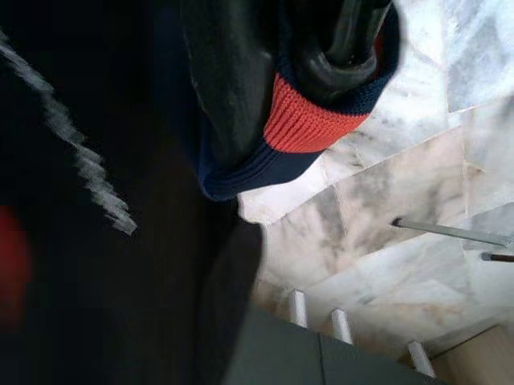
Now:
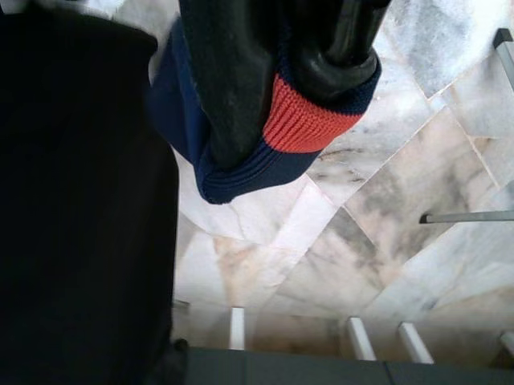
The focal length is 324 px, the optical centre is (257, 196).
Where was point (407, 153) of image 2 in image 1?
[409, 156]
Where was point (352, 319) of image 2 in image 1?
[297, 292]
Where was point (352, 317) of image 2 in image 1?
[297, 290]
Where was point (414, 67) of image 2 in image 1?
[450, 78]
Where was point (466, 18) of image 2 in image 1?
[512, 51]
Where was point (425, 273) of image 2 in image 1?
[374, 271]
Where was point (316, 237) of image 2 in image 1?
[297, 206]
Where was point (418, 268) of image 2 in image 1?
[371, 264]
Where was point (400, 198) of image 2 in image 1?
[385, 196]
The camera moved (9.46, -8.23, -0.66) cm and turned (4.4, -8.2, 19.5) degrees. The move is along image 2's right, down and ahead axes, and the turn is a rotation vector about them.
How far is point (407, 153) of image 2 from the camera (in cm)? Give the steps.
Same point in image 1: (409, 156)
Lens distortion: small
Corrected for the turn = (409, 156) rotated by (-4.4, 8.2, -19.5) degrees = (447, 119)
Shift in x = 447 - 407 = 40 px
Pixels from centre = 447 - 257 = 190 px
Depth = (focal length · move right - pixels from centre · move ahead) / shift = (324 · 9.46 - 190 · (-0.66)) / 40 = (3065.04 - (-125.4)) / 40 = 3190.44 / 40 = 79.8 cm
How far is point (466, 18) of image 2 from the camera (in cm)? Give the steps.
Same point in image 1: (512, 51)
Lens distortion: small
Corrected for the turn = (512, 51) rotated by (-4.4, 8.2, -19.5) degrees = (515, -25)
Shift in x = 515 - 466 = 49 px
Pixels from centre = 515 - 257 = 258 px
Depth = (focal length · move right - pixels from centre · move ahead) / shift = (324 · 9.46 - 258 · (-0.66)) / 49 = (3065.04 - (-170.28)) / 49 = 3235.32 / 49 = 66.0 cm
